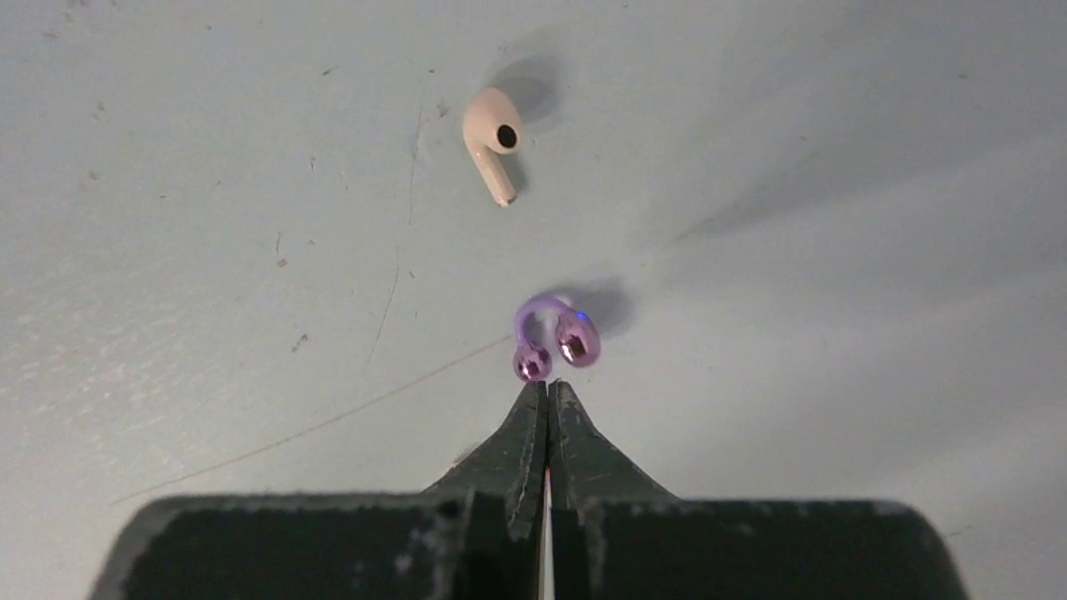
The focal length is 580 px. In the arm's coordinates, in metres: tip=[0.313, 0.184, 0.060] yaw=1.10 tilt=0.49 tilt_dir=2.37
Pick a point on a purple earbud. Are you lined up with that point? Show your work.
Purple earbud: at (575, 332)
Spot straight below the gripper: (528, 325)
Error right in the picture ≈ 0.013 m
Error up in the picture ≈ 0.000 m
Picture right, in the arm's axes = (cos(yaw), sin(yaw)) = (cos(1.10), sin(1.10)) = (0.454, 0.891)
Picture up, in the arm's axes = (-sin(yaw), cos(yaw)) = (-0.891, 0.454)
Move = error right × picture right + error up × picture up = 0.013 × (0.454, 0.891) + 0.000 × (-0.891, 0.454) = (0.006, 0.012) m
New position = tip + move = (0.313, 0.184) + (0.006, 0.012) = (0.319, 0.196) m
Distance to move = √(0.006² + 0.012²) = 0.013 m
Lined up (within 0.02 m)? 0.013 < 0.02, so yes
